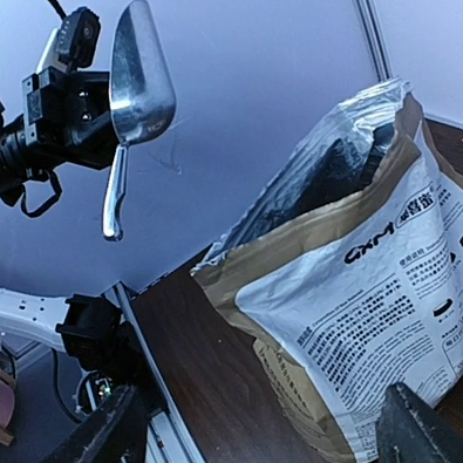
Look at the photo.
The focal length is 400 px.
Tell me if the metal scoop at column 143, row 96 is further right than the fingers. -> Nope
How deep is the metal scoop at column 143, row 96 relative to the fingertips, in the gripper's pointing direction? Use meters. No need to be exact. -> Around 0.19 meters to go.
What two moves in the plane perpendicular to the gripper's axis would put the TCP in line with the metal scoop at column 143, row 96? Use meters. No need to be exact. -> Shift 0.07 meters to the left and 0.05 meters up.
